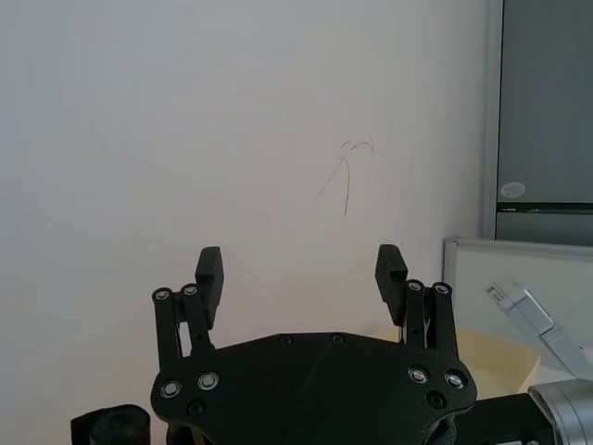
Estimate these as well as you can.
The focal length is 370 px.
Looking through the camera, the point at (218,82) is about 498 millimetres away.
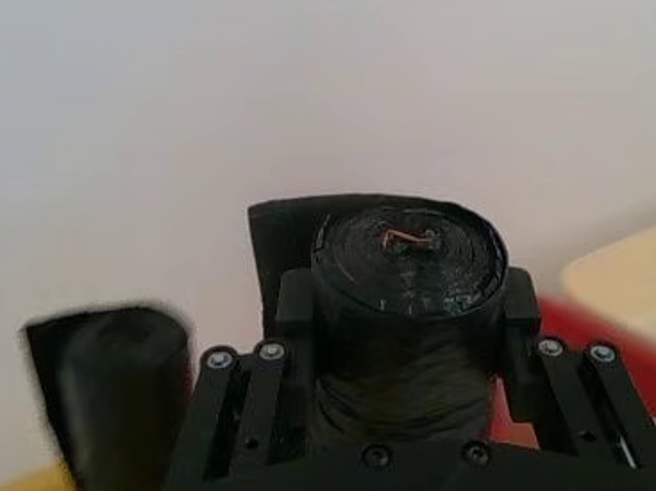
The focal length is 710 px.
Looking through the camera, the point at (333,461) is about 111 millimetres away.
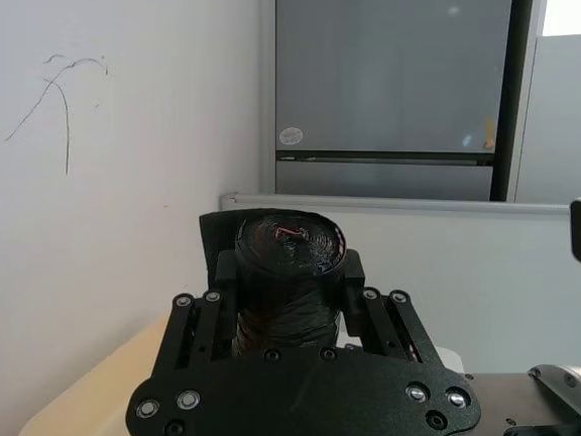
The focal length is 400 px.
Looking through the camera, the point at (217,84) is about 863 millimetres away.
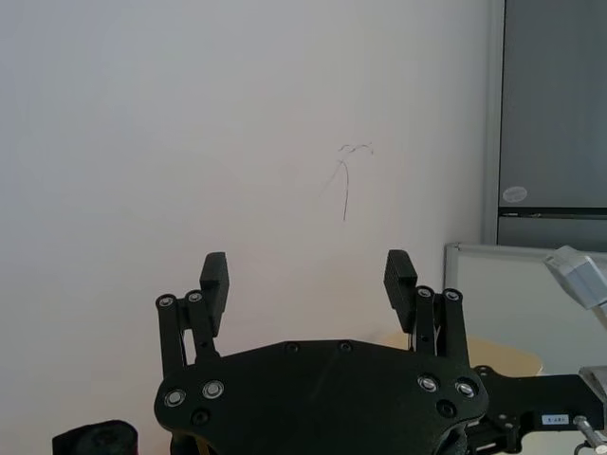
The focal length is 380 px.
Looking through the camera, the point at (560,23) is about 1104 millimetres away.
